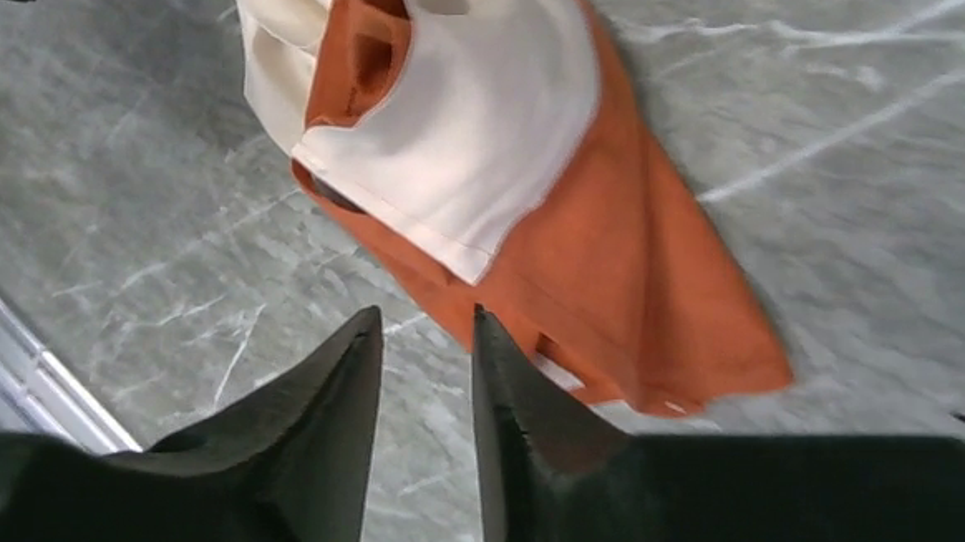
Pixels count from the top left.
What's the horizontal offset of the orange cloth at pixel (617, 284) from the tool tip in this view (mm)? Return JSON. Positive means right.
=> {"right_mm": 62}
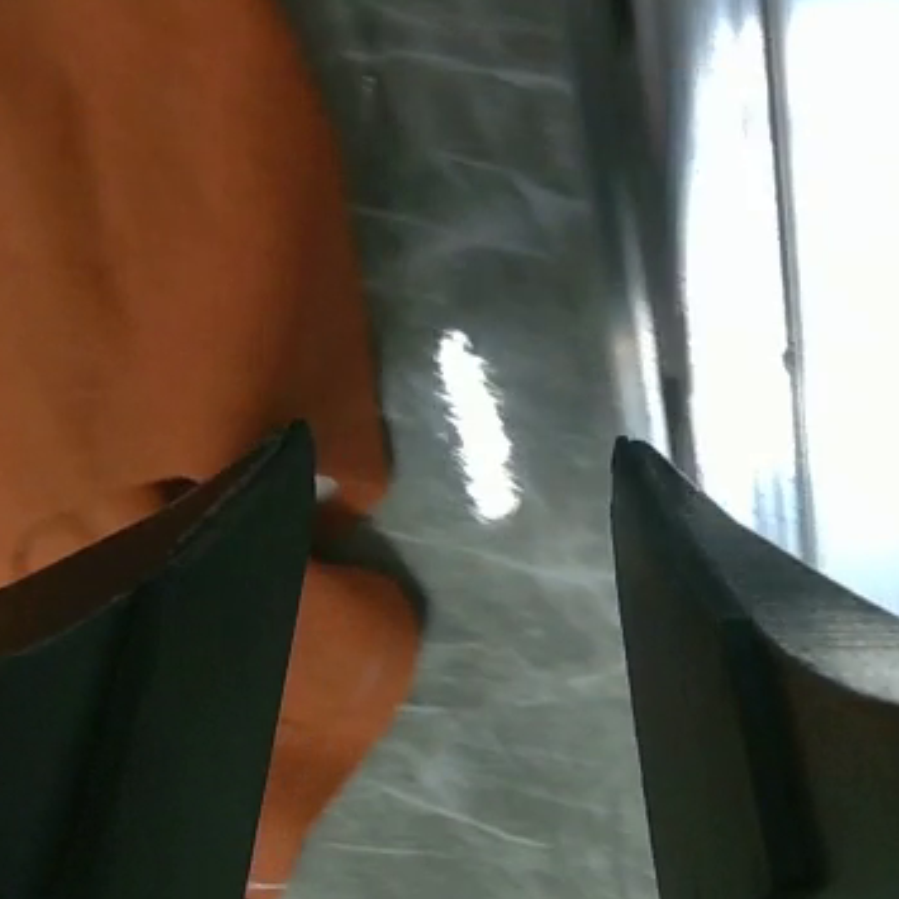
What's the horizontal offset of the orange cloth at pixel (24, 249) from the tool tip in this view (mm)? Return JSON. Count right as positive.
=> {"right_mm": -72}
